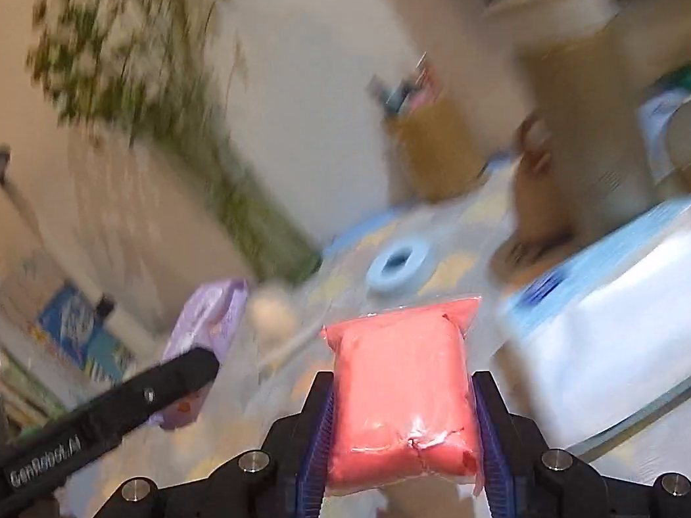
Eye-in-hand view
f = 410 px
### Using a camera frame where z increases straight out from the lens, is the z value of the blue tape roll larger than that of the white tissue pack?
yes

### If the blue tape roll and the white tissue pack traded places in a tray, with the blue tape roll moving to where the white tissue pack is, which way in the image would the blue tape roll move, right or left?
right

### To nest the white tissue pack onto the blue tape roll, which horizontal direction must the white tissue pack move as the camera sees it: left or right?
left

